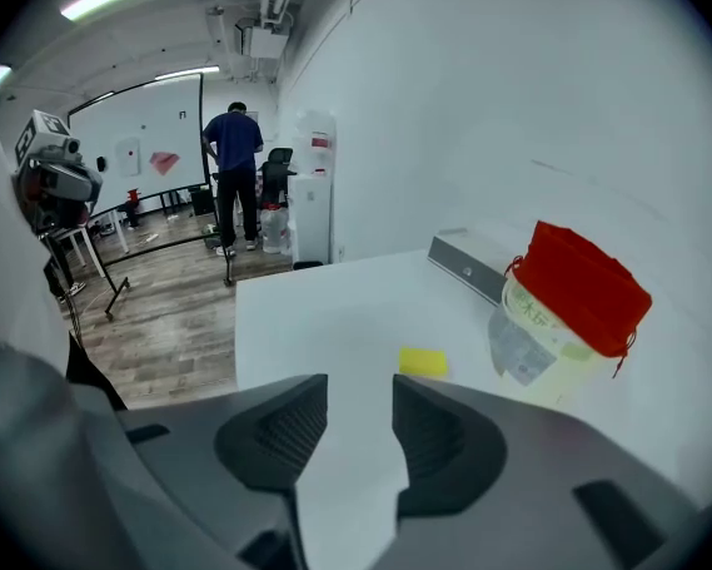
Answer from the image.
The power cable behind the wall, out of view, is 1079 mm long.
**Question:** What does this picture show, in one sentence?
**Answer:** A gripper points over a white table holding a small yellow item, a long box and a tub with a red pouch on top, while a person stands near a whiteboard in the room behind.

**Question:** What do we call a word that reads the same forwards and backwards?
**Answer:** It is called a palindrome.

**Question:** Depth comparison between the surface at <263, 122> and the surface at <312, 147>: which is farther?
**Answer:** The surface at <263, 122> sits farther back.

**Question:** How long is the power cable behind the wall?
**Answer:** 1079 mm

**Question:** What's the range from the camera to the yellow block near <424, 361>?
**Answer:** Approximately 21.5 cm.

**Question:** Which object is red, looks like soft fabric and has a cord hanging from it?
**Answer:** A drawstring pouch

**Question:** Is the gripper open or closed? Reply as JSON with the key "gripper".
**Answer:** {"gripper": "open"}

